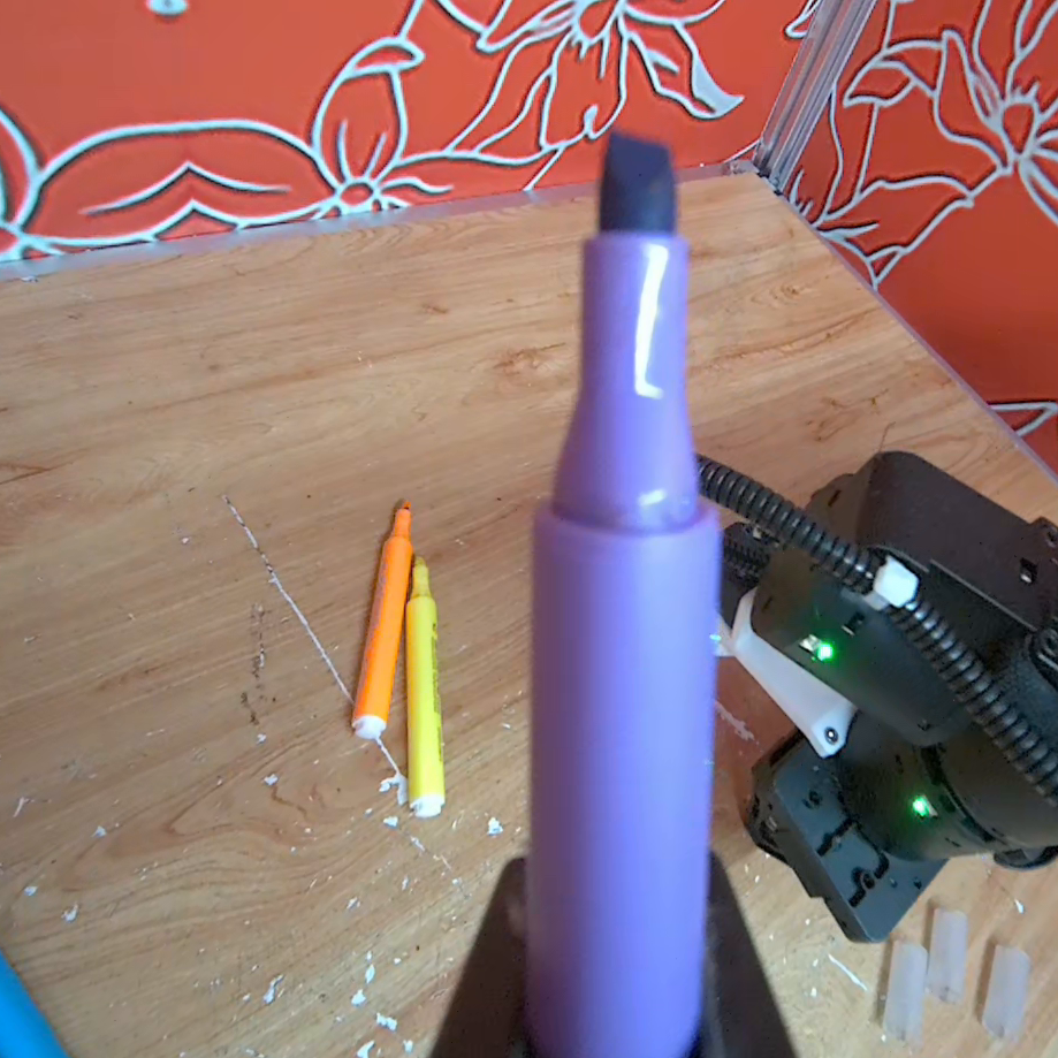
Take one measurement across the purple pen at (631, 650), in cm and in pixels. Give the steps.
True span ≈ 1.4 cm
Endpoints: (531, 647), (715, 653)
Span in pixels = √((715 − 531)² + (653 − 647)²) = 184 px
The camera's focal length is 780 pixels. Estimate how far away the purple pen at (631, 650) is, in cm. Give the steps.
Depth = focal length × true span ÷ span in pixels = 780 × 1.4 ÷ 184 = 5.9 cm
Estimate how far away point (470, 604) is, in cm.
41.8
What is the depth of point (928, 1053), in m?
0.347
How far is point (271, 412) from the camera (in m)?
0.456
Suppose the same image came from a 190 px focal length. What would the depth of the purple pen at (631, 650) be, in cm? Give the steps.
Depth = focal length × true span ÷ span in pixels = 190 × 1.4 ÷ 184 = 1.4 cm
